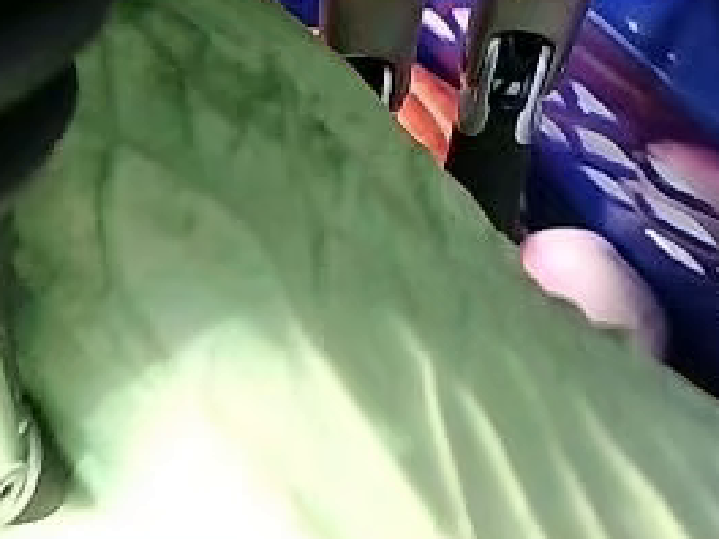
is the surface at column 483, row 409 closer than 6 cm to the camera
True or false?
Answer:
false
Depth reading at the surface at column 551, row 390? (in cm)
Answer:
~11.4 cm
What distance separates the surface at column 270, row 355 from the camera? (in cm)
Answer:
~10.1 cm
